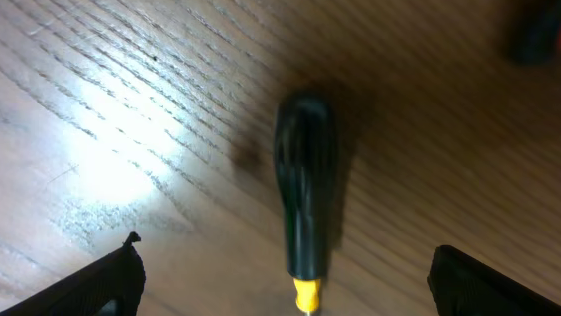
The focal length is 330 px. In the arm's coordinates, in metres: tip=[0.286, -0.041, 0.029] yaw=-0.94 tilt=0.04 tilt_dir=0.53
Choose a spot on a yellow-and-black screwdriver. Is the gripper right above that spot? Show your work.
Yellow-and-black screwdriver: at (305, 146)
Where the gripper would land: (283, 215)
Error right in the image ≈ 0.007 m
Error up in the image ≈ 0.028 m
Image right, in the arm's axes = (cos(yaw), sin(yaw)) = (cos(-0.94), sin(-0.94)) = (0.590, -0.808)
Image up, in the arm's axes = (-sin(yaw), cos(yaw)) = (0.808, 0.590)
Move = error right × image right + error up × image up = 0.007 × (0.590, -0.808) + 0.028 × (0.808, 0.590) = (0.027, 0.011) m
New position = tip + move = (0.286, -0.041) + (0.027, 0.011) = (0.313, -0.030) m
Length of the move = √(0.027² + 0.011²) = 0.029 m
Lined up (within 0.02 m)? 0.029 ≥ 0.02, so no
